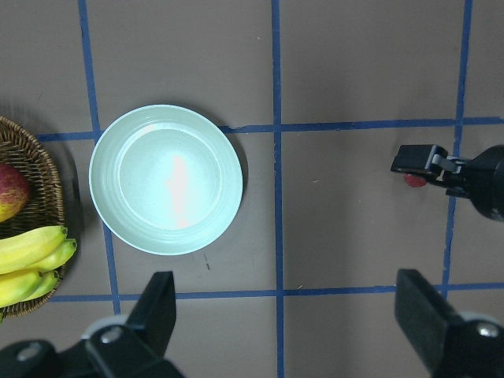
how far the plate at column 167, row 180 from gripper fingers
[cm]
36.2 centimetres in a straight line.
